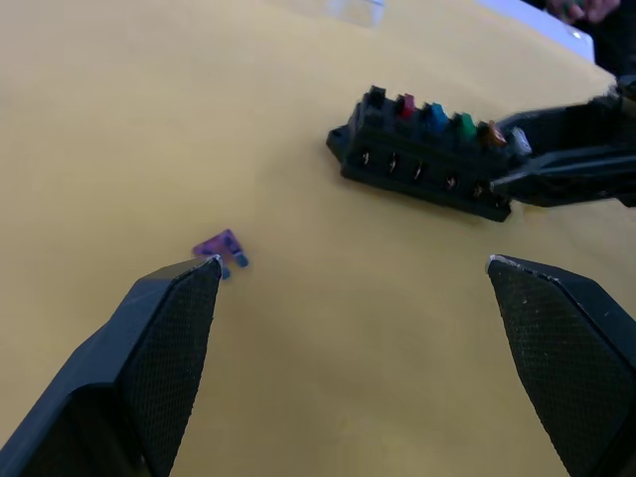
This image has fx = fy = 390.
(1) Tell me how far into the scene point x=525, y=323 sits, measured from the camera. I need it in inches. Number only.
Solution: 3.4
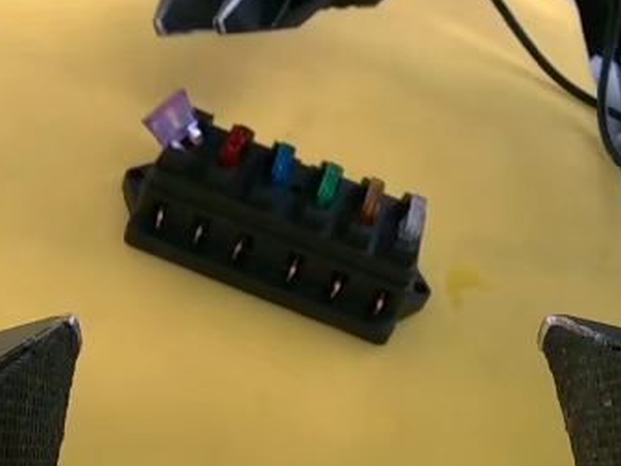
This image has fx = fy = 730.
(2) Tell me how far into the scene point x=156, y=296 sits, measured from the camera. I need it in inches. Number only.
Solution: 9.3
